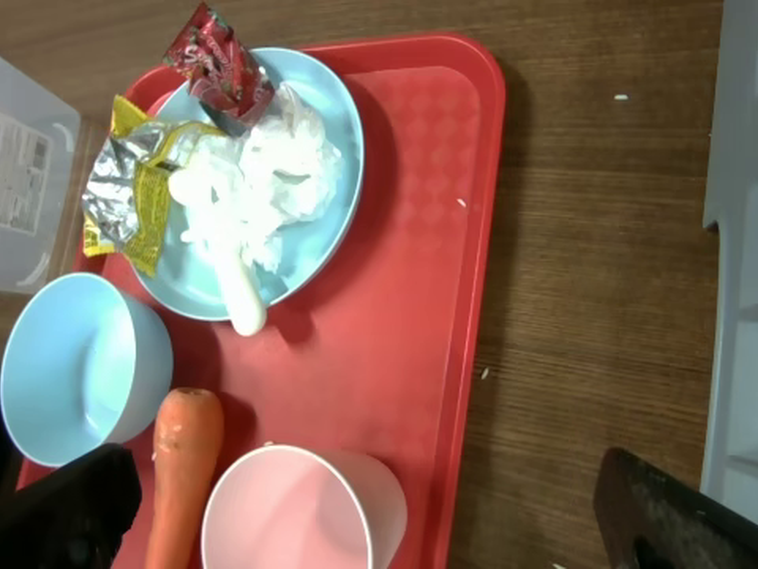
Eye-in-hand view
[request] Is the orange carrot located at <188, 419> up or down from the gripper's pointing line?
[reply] down
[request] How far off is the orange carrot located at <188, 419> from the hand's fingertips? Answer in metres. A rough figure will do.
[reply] 0.22
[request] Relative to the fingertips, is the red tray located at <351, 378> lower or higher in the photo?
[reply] higher
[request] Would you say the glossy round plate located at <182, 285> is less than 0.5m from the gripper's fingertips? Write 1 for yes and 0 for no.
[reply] 1
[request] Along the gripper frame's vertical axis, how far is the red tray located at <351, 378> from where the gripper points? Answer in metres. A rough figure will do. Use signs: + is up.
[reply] -0.10
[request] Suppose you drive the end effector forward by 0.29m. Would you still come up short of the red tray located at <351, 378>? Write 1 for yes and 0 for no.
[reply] 0
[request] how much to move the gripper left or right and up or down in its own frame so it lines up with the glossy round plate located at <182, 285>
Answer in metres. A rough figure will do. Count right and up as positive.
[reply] (-0.12, -0.07)
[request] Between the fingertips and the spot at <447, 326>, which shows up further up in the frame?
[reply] the spot at <447, 326>
